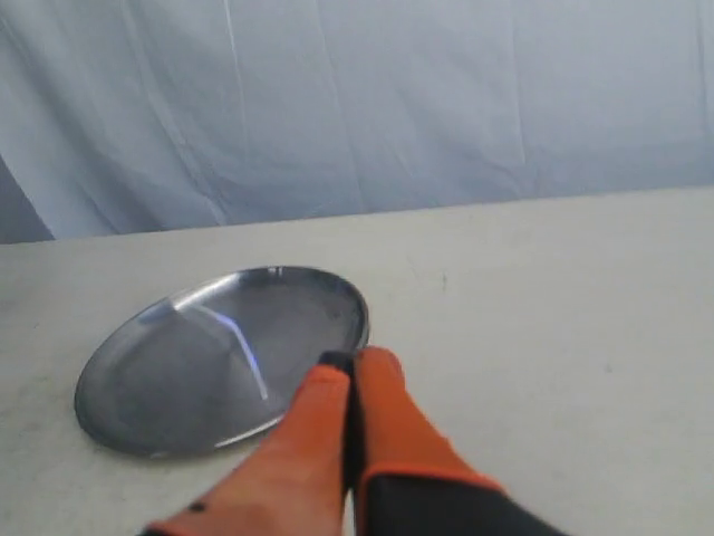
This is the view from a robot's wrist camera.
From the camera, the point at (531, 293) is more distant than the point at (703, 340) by 93 mm.
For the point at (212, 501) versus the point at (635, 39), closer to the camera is the point at (212, 501).
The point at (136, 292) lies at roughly 648 mm from the camera.
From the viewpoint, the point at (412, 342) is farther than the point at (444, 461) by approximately 384 mm.
